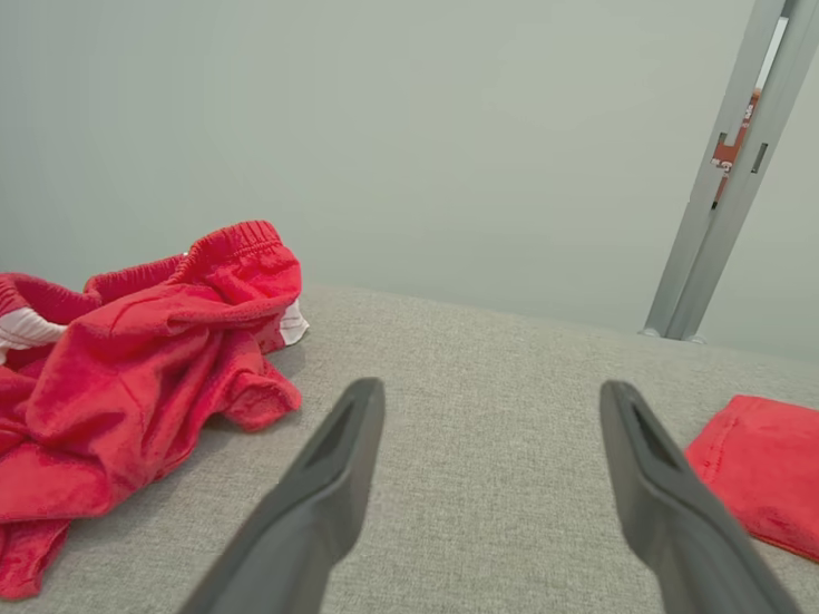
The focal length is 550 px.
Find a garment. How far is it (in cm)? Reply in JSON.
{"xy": [26, 400], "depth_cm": 21.5}
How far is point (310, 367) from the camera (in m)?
0.327
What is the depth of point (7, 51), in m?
0.628
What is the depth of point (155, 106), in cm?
65.4
